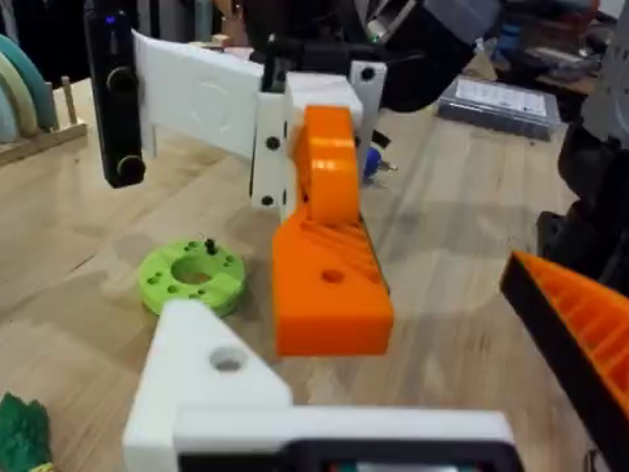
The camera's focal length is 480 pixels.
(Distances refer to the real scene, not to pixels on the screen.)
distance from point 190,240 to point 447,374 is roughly 0.242 meters
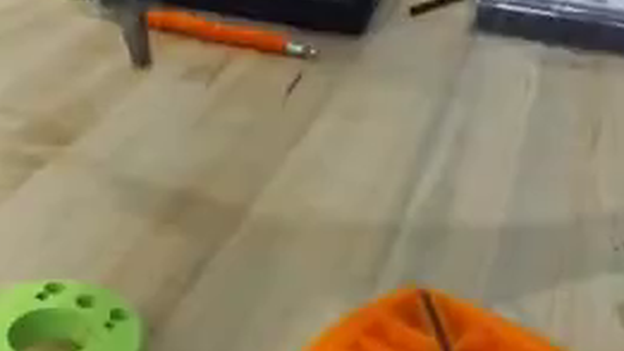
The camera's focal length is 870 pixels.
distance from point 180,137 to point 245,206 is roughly 0.097 meters
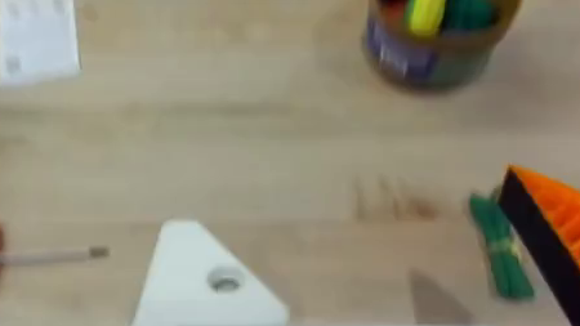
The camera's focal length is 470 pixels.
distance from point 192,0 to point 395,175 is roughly 0.336 meters
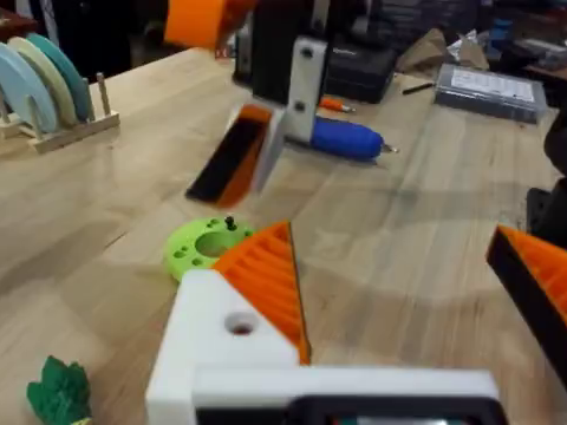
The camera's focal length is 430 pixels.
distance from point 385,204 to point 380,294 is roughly 0.151 meters
